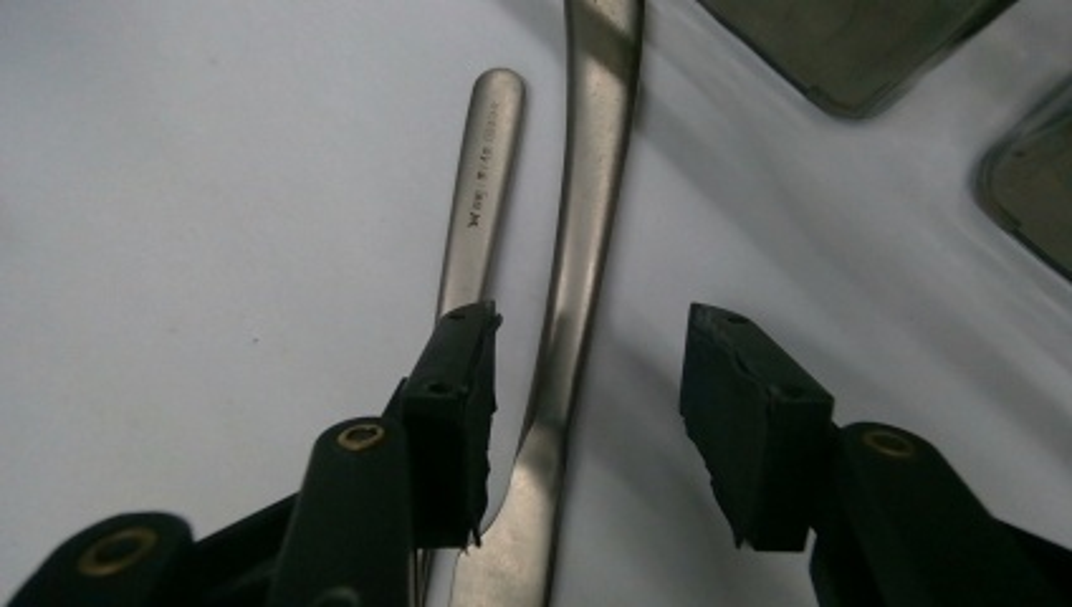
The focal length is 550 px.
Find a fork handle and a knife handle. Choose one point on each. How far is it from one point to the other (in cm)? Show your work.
Fork handle: pixel (484, 178), depth ≈ 12.7 cm
Knife handle: pixel (582, 241), depth ≈ 12.3 cm
Difference in the image plane ≈ 2.7 cm
Depth difference = 12.7 - 12.3 = 0.4 cm
Total distance = sqrt(difference in the image plane^2 + depth difference^2) = sqrt(2.7^2 + 0.4^2) = 2.7 cm
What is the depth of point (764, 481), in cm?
7.0
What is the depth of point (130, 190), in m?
0.141
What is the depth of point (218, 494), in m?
0.130
